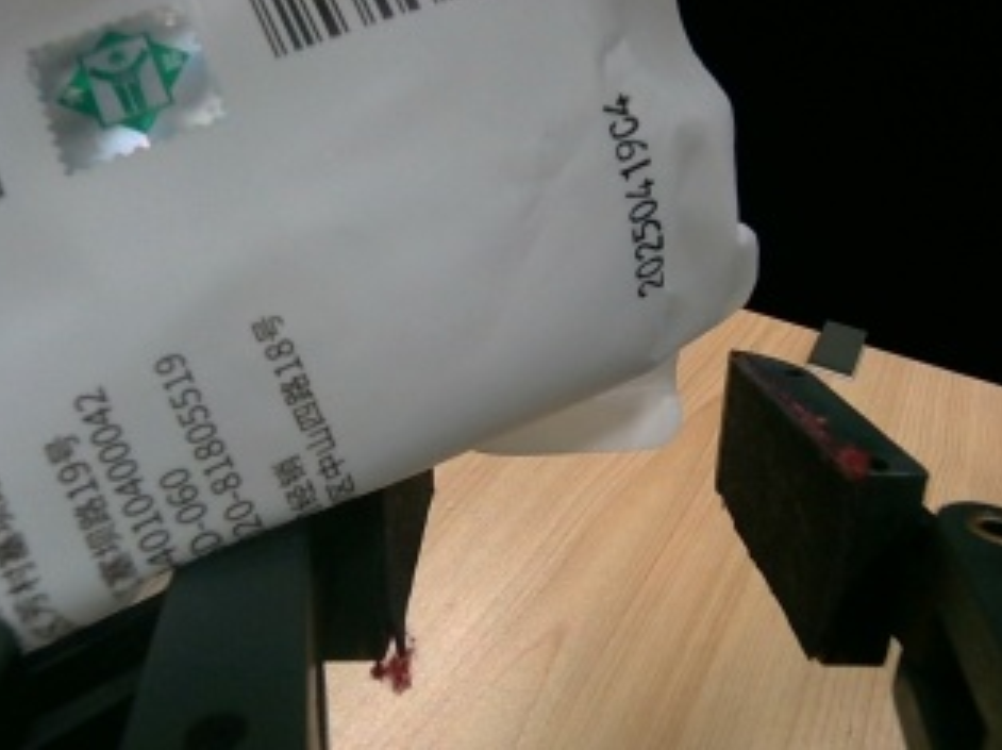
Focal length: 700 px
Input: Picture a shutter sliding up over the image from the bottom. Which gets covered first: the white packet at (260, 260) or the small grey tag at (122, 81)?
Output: The white packet.
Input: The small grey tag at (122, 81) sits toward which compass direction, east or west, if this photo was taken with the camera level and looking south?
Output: East.
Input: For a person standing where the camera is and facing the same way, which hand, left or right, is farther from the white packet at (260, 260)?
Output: Right.
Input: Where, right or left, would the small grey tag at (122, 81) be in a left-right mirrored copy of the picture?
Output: Right.
